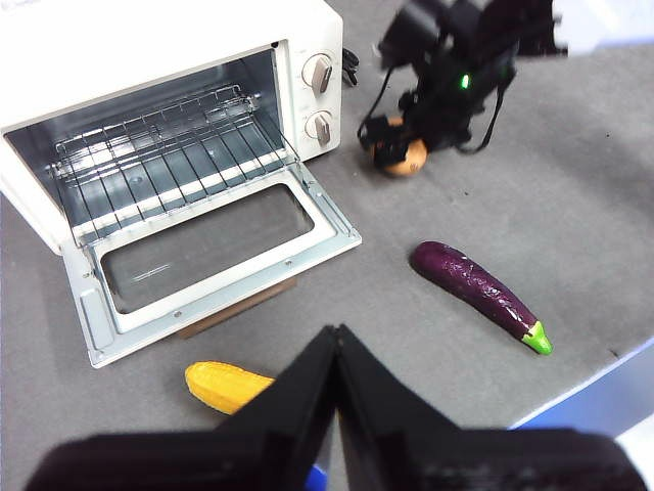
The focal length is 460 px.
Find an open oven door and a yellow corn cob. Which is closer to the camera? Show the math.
Open oven door: at (203, 256), depth ≈ 55.5 cm
Yellow corn cob: at (225, 387), depth ≈ 42.4 cm
Depths: 42.4 < 55.5
Closer to the camera: yellow corn cob
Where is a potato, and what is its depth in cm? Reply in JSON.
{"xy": [413, 160], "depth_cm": 57.0}
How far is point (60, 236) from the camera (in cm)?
50.1
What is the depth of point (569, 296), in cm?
52.1
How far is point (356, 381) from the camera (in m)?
0.095
